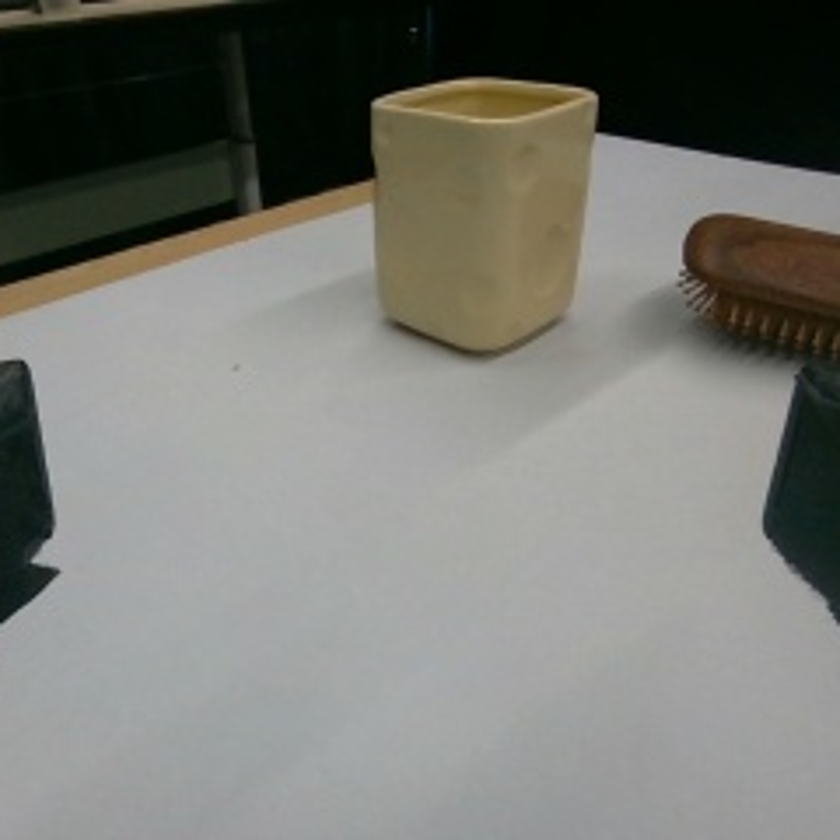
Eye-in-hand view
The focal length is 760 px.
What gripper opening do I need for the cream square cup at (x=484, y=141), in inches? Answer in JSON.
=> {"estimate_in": 3.8}
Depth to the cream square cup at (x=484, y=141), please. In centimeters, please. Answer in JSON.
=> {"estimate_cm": 30.7}
